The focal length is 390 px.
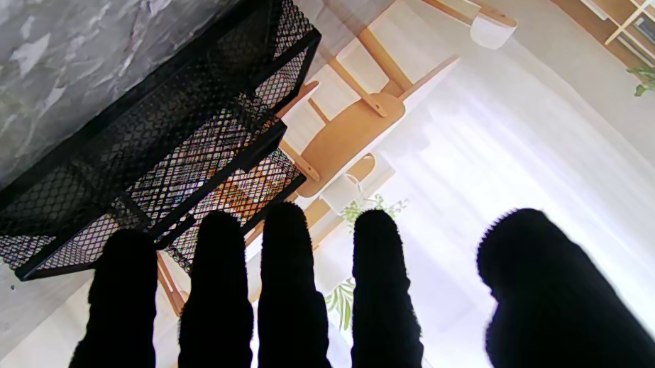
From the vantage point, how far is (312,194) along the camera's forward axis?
50.7 centimetres

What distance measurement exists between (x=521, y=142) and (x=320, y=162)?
248 millimetres

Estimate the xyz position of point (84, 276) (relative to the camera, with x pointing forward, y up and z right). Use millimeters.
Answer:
(465, -117, -308)

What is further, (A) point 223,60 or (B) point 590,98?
(B) point 590,98

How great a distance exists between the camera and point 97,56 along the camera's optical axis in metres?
0.158

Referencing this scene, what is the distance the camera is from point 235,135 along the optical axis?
0.242 meters

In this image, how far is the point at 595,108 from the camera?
1.604ft

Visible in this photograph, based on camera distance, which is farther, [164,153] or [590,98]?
[590,98]

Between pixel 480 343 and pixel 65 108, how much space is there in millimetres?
465

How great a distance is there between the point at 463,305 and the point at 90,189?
410 millimetres

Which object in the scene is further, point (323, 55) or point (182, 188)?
point (323, 55)

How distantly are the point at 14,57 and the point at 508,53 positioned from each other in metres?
0.523

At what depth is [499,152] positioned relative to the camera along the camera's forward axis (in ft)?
1.602

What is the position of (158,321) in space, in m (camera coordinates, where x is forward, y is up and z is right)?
(0.512, -0.190, -0.233)

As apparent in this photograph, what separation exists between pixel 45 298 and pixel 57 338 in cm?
13.5

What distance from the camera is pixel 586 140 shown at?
0.484 metres

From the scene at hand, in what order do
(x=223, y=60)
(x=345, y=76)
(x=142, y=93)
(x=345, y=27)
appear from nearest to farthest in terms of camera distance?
(x=142, y=93) < (x=223, y=60) < (x=345, y=27) < (x=345, y=76)

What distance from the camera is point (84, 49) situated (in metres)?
0.149

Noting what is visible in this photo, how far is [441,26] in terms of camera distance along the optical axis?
525 millimetres

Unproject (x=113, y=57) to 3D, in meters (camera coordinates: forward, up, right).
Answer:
(0.167, 0.056, -0.094)

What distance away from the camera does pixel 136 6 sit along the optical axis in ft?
0.502

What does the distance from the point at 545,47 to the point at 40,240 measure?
56.3cm

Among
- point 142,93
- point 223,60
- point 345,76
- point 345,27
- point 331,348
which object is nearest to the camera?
point 142,93
